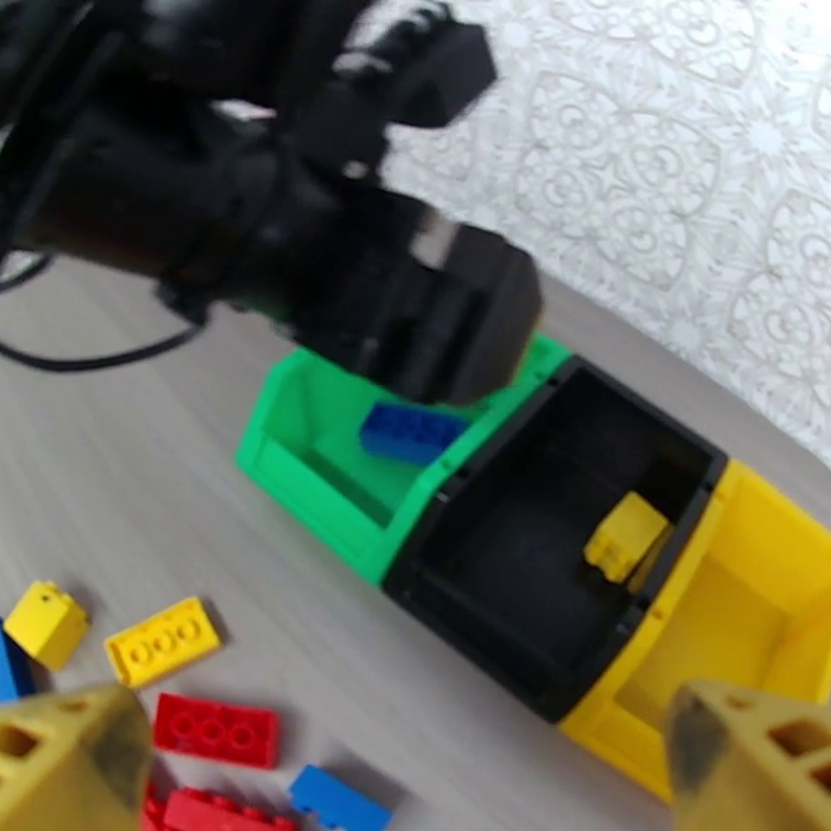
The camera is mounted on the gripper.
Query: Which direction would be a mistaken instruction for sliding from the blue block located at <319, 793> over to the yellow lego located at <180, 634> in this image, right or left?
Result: right
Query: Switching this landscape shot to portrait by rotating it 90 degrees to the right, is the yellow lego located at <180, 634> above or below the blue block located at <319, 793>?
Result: above
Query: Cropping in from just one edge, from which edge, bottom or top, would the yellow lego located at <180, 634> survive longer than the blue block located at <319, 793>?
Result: bottom
